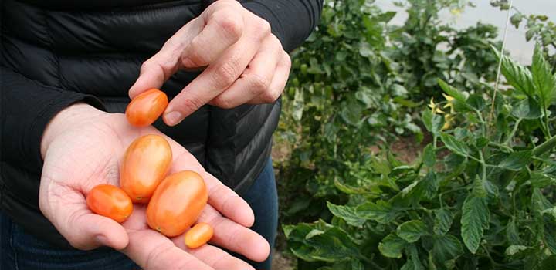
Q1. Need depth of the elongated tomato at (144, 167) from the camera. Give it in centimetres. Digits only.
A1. 62.6

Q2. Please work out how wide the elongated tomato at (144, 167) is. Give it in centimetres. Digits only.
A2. 3.2

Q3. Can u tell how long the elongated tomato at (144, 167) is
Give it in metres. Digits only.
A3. 0.050

